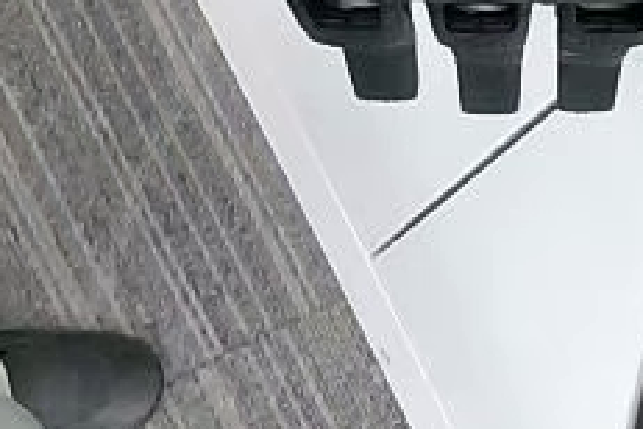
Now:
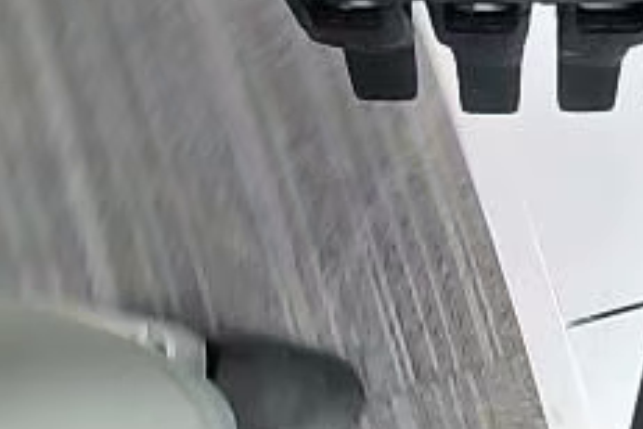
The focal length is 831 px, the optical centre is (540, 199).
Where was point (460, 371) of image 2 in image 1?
[273, 330]
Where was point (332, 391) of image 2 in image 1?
[120, 371]
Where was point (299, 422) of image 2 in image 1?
[87, 414]
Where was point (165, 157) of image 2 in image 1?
out of view
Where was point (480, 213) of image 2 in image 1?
[272, 155]
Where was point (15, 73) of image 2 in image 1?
out of view
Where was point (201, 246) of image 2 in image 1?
out of view
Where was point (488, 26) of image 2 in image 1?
on the gripper
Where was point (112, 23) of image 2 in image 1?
out of view
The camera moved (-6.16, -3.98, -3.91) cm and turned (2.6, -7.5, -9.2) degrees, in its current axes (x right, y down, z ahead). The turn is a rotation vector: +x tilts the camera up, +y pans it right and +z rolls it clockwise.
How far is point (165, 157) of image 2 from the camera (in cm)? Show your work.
Match in image 1: out of view, so can't triangulate
Depth ~ 60.1 cm
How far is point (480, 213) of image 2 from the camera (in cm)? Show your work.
Match in image 1: (272, 155)
Lens distortion: small
With the camera's turn undone = (272, 155) rotated by (-2.6, 7.5, 9.2) degrees = (395, 161)
Shift in x = 395 - 480 = -85 px
Pixels from centre = 395 - 540 = -145 px
Depth = (focal length * move right - pixels from centre * move ahead) / shift = (831 * (-6.16) - (-145) * (-3.91)) / (-85) = (-5118.96 - 566.95) / (-85) = -5685.91 / (-85) = 66.9 cm
